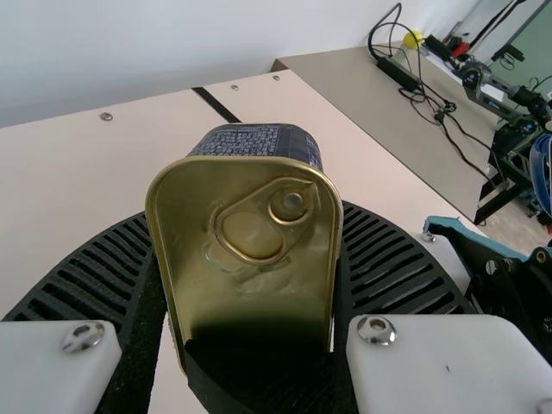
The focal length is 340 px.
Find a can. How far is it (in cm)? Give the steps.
Position in the image: (246, 228)
Edges: (156, 252), (341, 229)
Apparent size = √((341 − 156)² + (252 − 229)²) = 186 px
Physical size ≈ 5.6 cm
Distance = focal length × physical size ÷ apparent size = 340 × 5.6 ÷ 186 = 10.2 cm
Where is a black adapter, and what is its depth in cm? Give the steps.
Position in the image: (399, 73)
Edges: (380, 58), (417, 88)
Apparent size = √((417 − 380)² + (88 − 58)²) = 48 px
Physical size ≈ 15.8 cm
Distance = focal length × physical size ÷ apparent size = 340 × 15.8 ÷ 48 = 111.9 cm
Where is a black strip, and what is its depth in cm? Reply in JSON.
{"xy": [221, 109], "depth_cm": 54.4}
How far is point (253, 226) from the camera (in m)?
0.10
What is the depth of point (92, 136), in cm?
39.6
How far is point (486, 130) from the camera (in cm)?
119.1
